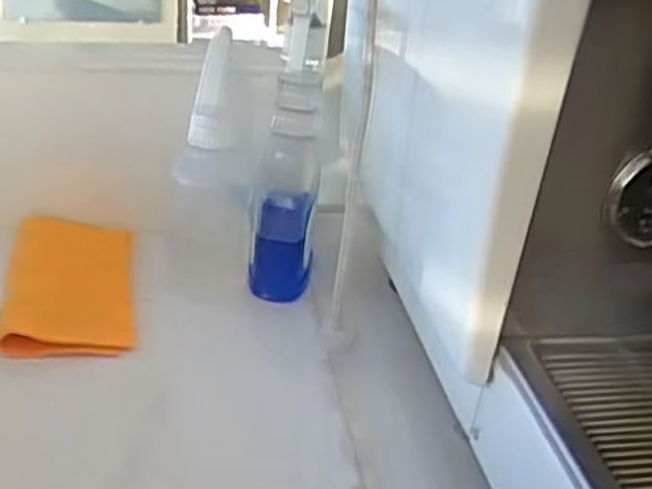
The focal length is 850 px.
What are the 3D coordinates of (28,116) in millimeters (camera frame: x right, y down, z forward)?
(-244, -105, 682)

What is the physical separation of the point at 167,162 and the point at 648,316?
1.358ft

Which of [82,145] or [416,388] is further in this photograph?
[82,145]

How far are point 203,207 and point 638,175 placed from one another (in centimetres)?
33.8

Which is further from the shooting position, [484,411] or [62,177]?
[62,177]

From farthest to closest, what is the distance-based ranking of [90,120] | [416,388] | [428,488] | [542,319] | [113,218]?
[113,218] > [90,120] > [416,388] > [428,488] > [542,319]

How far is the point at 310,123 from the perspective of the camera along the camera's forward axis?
618 millimetres

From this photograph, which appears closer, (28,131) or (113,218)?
(28,131)

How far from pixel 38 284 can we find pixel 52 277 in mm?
16

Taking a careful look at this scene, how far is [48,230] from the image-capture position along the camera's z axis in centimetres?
69.6

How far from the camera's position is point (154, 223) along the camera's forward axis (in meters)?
0.781

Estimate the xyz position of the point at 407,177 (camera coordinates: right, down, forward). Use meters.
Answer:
(0.059, -0.049, 0.621)

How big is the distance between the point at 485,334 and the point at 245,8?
8.448 feet

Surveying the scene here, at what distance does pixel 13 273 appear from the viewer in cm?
64.3

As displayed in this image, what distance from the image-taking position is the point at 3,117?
679mm

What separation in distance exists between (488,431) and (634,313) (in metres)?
0.106

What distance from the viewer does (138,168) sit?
2.408ft

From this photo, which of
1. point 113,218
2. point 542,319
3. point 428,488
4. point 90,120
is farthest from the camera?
point 113,218

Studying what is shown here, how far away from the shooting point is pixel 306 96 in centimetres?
60.9

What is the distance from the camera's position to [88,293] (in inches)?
25.51

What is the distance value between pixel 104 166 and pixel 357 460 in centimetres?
34.9

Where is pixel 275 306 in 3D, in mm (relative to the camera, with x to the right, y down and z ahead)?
(-41, 50, 679)

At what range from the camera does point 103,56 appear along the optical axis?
0.654 m
